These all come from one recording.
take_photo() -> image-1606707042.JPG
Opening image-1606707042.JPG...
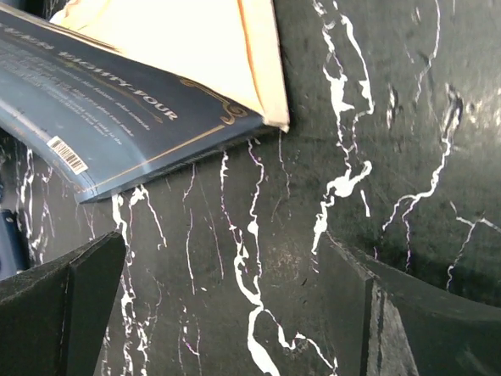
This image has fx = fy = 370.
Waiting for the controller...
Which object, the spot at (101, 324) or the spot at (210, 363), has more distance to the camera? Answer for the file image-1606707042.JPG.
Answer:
the spot at (210, 363)
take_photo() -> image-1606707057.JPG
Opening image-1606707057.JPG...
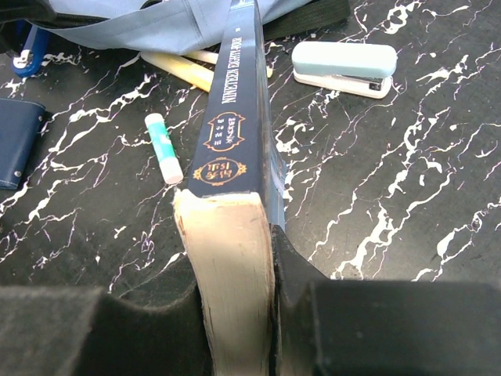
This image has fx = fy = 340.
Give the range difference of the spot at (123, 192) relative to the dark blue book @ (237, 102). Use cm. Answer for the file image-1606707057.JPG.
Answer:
roughly 27.6 cm
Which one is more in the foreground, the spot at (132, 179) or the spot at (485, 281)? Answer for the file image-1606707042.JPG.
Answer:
the spot at (485, 281)
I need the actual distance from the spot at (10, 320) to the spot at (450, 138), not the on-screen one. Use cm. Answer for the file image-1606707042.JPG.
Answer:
roughly 14.3 cm
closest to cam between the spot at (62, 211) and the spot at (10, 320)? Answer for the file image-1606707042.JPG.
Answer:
the spot at (10, 320)
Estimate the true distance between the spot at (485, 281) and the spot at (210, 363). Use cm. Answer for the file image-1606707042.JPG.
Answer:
roughly 16.1 cm
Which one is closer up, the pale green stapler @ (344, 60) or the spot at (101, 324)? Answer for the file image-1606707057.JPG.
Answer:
the spot at (101, 324)
